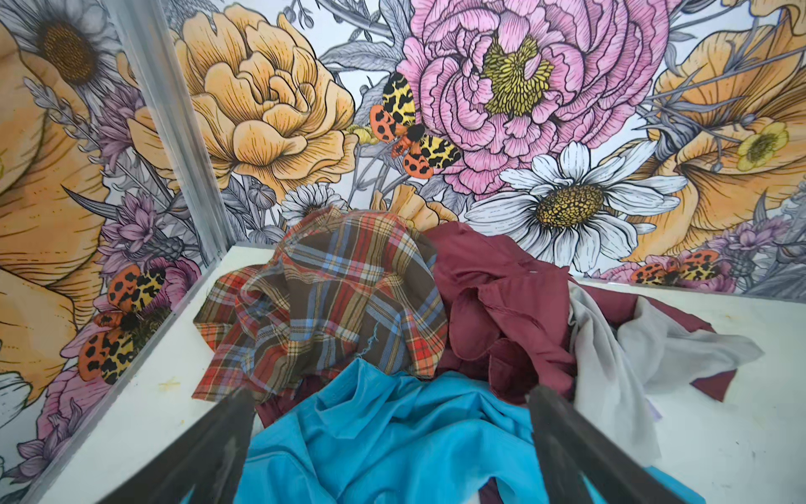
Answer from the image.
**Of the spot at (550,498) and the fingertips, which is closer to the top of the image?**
The fingertips.

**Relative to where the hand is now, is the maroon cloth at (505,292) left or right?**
Right.

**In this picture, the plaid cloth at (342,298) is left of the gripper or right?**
Left.

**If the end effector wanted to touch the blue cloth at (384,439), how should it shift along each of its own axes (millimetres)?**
6 mm left, then 198 mm down, then 106 mm forward.

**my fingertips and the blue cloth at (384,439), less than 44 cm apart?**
Yep.

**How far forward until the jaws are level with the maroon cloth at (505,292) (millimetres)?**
About 189 mm.

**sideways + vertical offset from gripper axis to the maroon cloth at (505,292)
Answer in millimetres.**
125 mm right, then 95 mm down.

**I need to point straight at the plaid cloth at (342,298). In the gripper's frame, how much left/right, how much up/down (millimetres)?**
53 mm left, then 106 mm down.

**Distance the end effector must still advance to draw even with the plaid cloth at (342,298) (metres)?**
About 0.20 m.

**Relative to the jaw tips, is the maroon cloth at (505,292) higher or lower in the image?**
Higher.

